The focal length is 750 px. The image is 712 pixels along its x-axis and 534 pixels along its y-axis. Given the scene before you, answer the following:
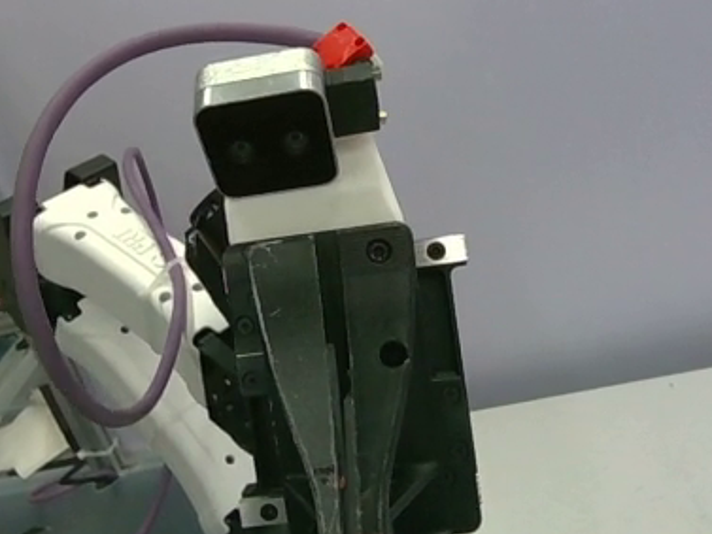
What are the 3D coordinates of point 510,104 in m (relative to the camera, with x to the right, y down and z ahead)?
(0.127, -0.135, 0.629)

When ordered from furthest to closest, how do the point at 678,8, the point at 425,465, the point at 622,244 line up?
1. the point at 622,244
2. the point at 678,8
3. the point at 425,465

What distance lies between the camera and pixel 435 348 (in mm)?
212

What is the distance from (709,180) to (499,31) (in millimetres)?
230

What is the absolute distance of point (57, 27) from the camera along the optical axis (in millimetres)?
588

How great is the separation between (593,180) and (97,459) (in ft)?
1.693

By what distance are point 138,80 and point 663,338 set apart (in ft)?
1.770

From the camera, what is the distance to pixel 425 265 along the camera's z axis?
0.714 ft

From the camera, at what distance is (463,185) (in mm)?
659

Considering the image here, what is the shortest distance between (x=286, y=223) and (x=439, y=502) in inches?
3.67

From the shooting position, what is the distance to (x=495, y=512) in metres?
0.604

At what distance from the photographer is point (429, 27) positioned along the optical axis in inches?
23.55

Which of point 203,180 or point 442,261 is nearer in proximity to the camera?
point 442,261

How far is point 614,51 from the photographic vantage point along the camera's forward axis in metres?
0.613

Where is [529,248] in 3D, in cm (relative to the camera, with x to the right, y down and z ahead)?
(15.6, -1.7, 68.9)

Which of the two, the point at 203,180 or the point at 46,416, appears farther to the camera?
the point at 46,416

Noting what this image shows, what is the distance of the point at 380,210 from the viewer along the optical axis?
0.226 metres

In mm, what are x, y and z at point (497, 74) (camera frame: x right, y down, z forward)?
(115, -157, 618)

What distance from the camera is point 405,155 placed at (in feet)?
2.115

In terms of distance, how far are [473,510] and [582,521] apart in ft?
1.354

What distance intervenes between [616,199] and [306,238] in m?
0.512

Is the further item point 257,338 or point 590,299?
point 590,299

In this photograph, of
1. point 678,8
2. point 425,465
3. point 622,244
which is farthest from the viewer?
point 622,244
